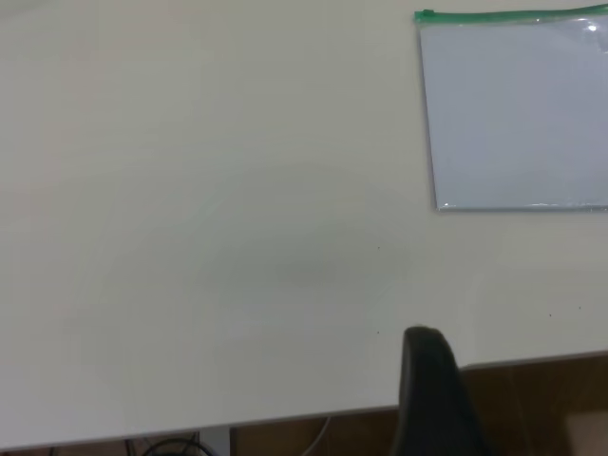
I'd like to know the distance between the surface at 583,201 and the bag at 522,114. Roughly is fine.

around 4 inches

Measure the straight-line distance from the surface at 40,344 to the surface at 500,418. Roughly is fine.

around 37 inches

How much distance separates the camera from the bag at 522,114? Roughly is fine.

around 22 inches

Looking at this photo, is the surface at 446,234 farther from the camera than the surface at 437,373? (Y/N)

Y

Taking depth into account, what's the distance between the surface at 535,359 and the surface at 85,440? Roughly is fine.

around 14 inches

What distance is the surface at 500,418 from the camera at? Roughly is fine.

around 46 inches

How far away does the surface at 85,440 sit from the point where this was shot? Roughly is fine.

around 18 inches

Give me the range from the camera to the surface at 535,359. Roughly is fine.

around 18 inches

